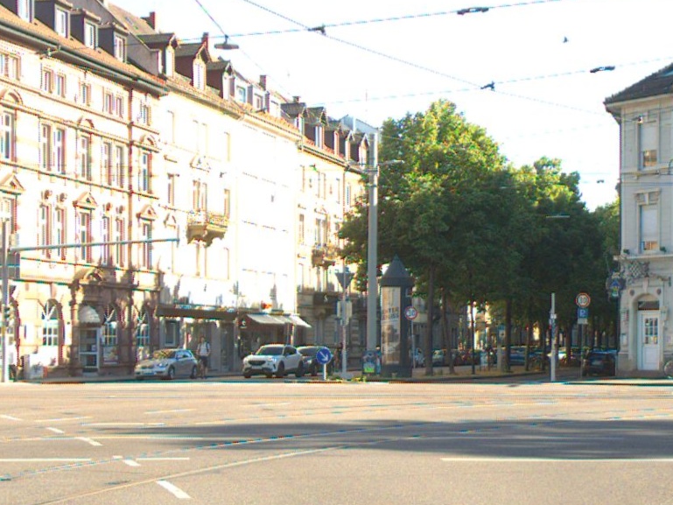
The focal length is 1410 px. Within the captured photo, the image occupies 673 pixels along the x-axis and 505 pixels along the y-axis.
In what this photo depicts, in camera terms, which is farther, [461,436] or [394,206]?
[394,206]

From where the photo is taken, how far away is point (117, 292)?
71997mm

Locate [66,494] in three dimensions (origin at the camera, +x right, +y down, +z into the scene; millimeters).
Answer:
(-2413, 2062, 12650)

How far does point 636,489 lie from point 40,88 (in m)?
55.1

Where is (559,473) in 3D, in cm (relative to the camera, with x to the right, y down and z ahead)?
(240, 226, 1502)

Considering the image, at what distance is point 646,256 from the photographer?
5838 cm

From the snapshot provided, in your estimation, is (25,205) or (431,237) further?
(431,237)

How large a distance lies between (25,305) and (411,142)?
65.2 ft

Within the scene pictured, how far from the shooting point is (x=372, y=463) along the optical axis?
1586 cm

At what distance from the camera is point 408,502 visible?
12295 mm

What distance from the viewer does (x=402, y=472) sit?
1498cm

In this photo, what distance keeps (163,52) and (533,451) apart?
6318 cm

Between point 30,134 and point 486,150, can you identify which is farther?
point 486,150

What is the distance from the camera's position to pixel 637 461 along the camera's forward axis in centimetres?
1647

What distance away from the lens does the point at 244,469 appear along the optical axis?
15.0 m

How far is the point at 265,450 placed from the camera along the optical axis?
1733 centimetres

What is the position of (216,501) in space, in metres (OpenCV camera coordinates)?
(-1.04, 2.06, 12.22)

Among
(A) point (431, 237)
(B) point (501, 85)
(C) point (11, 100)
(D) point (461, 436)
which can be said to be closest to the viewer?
(D) point (461, 436)

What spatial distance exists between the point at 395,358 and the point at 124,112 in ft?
65.2

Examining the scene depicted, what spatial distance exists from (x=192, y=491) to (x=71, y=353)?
55868 mm

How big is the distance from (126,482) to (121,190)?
6019 centimetres

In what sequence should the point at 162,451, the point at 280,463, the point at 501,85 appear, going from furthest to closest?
the point at 501,85
the point at 162,451
the point at 280,463

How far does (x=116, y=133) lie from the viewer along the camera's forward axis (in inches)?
2867
